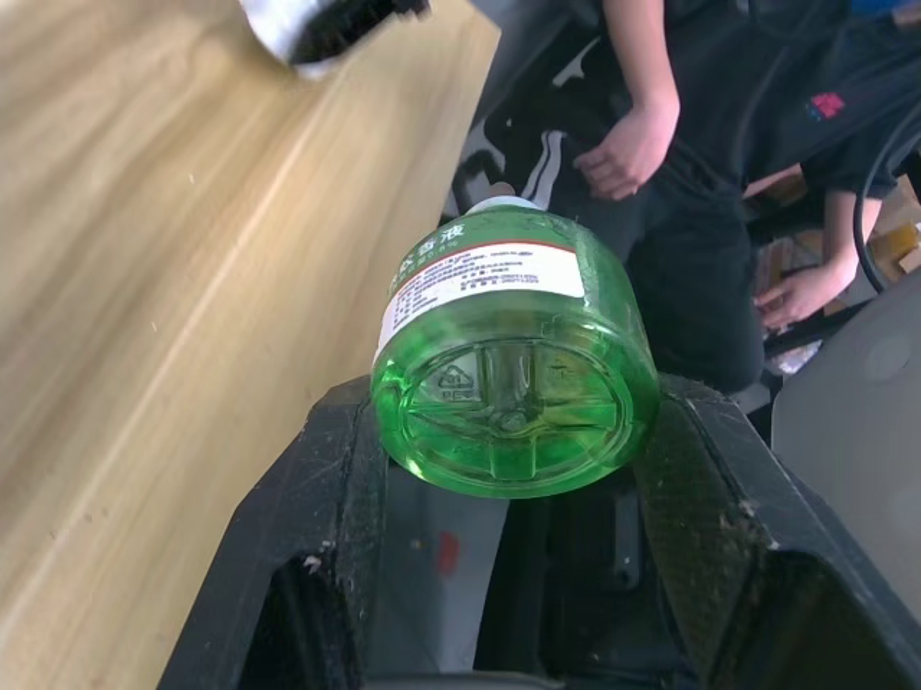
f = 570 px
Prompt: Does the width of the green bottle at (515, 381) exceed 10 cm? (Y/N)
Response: N

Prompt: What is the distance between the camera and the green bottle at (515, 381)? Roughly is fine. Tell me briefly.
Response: The camera is 9 cm from the green bottle at (515, 381).

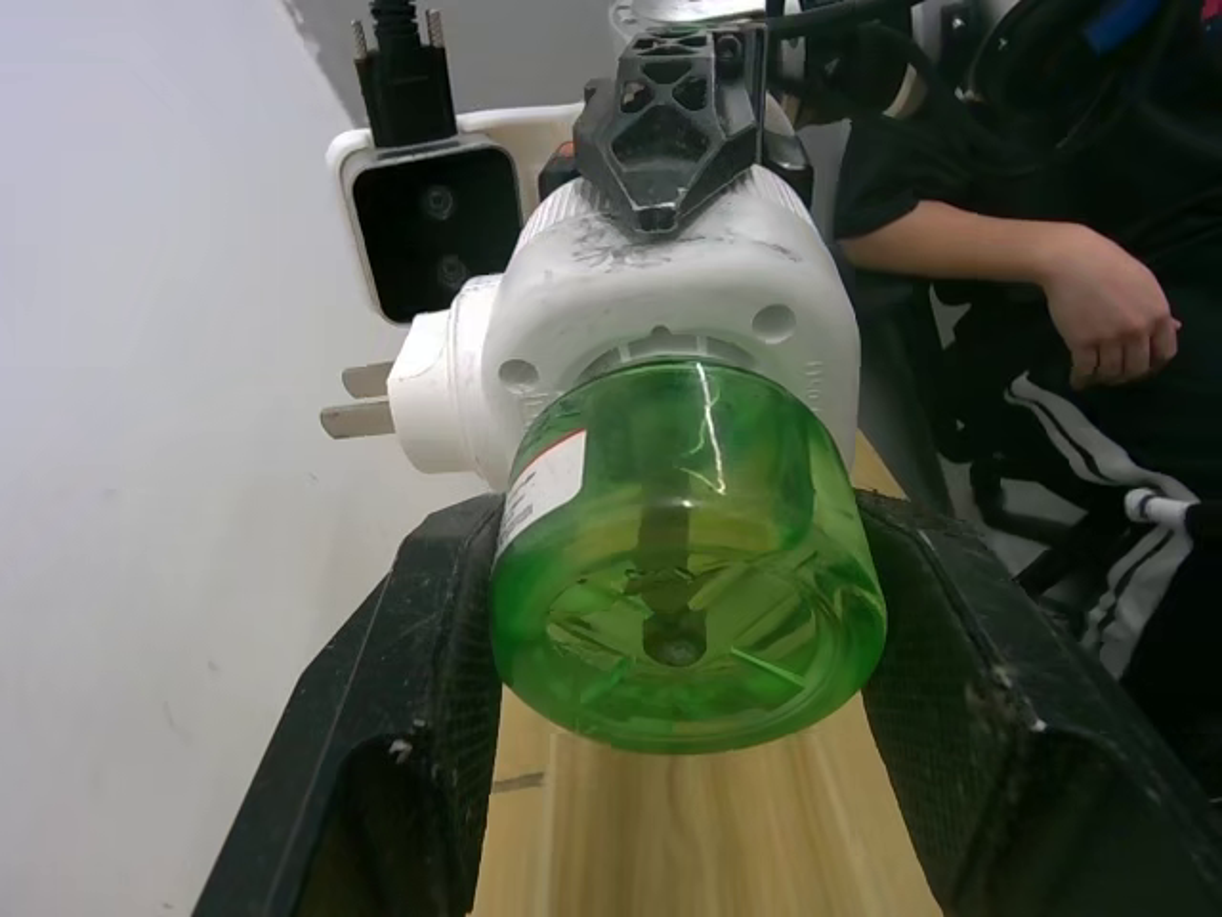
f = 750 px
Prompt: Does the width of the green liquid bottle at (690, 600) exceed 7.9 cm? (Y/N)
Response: N

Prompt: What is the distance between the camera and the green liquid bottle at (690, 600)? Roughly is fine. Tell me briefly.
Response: The camera is 7 cm from the green liquid bottle at (690, 600).

